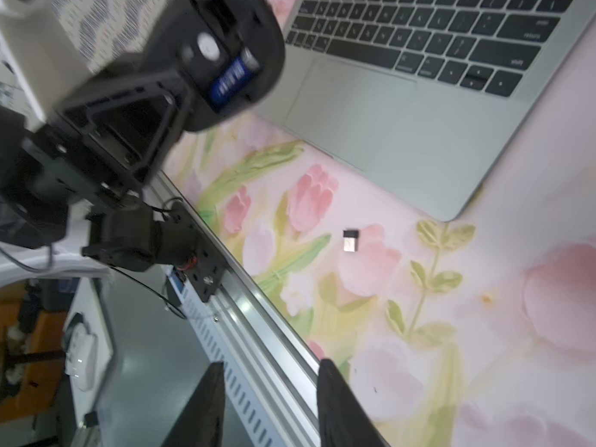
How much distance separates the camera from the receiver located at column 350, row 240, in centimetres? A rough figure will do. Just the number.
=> 29
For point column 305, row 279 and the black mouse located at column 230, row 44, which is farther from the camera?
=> point column 305, row 279
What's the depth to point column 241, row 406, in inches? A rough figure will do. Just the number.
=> 14
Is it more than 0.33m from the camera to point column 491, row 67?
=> no
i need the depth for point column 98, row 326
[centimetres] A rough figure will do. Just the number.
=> 65
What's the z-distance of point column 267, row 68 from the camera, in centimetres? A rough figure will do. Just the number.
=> 14
